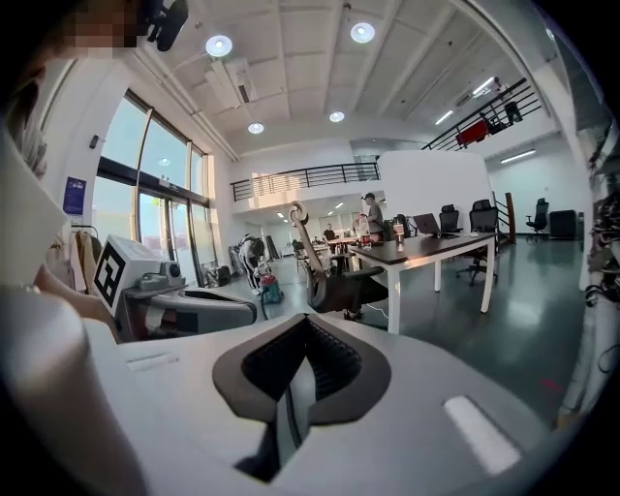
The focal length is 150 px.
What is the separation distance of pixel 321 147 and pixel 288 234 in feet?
14.693

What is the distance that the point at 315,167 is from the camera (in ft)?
18.356

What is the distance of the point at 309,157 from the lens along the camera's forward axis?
5577 mm

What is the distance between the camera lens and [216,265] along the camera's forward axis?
4270 mm

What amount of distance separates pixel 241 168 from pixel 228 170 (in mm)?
571

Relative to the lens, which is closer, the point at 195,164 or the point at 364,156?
the point at 195,164

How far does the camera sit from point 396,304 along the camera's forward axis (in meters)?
0.756

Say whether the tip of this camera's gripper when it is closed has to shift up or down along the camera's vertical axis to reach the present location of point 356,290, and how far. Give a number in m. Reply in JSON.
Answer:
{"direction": "down", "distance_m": 0.262}

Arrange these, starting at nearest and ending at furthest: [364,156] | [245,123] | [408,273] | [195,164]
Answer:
[408,273], [195,164], [245,123], [364,156]

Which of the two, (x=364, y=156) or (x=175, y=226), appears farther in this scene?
(x=364, y=156)

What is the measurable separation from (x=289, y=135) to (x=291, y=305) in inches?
246.53

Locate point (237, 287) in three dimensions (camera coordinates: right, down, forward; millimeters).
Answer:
(-1711, 1164, 3425)

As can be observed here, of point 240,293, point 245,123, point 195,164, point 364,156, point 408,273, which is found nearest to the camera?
point 408,273

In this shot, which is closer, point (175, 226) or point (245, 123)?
point (175, 226)

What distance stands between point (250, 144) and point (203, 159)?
2.052 metres

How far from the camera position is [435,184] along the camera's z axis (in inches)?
116.07

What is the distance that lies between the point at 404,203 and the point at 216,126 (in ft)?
23.595

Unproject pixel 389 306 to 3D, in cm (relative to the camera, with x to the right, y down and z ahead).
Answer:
(51.8, 40.5, 79.3)

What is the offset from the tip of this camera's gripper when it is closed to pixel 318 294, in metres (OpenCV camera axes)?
(0.091, 0.318, 0.868)

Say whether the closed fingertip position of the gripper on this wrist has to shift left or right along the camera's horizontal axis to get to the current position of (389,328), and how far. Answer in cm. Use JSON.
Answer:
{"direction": "right", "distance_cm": 55.1}

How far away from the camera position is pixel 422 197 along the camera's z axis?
11.403 feet

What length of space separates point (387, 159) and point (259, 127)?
4.771m

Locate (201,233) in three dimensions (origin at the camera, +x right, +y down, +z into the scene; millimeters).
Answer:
(-3019, -202, 3726)

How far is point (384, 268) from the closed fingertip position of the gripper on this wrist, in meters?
0.888

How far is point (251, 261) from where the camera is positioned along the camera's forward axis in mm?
2633

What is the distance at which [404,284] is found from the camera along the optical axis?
2.002m

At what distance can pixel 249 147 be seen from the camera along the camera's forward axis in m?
5.244
